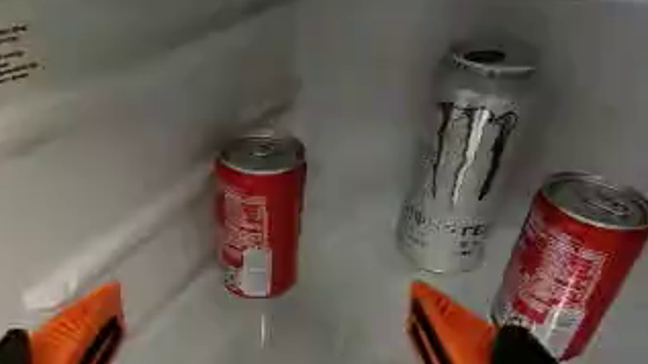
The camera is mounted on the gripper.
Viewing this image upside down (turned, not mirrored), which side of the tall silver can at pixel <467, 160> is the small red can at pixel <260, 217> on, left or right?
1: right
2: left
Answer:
1
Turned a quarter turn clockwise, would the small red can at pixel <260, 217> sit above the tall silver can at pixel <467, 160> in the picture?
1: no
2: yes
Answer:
2
